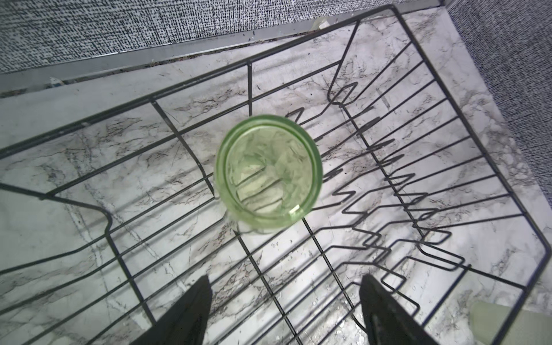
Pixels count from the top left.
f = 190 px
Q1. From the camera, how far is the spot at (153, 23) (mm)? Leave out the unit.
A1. 263

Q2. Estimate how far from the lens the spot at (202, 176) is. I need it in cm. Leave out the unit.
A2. 25.2

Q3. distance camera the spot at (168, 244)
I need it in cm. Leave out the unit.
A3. 22.9

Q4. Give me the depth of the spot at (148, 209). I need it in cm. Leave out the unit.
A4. 22.2

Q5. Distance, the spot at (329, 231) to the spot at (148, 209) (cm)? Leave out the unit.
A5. 23.3

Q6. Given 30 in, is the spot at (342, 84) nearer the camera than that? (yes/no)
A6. Yes

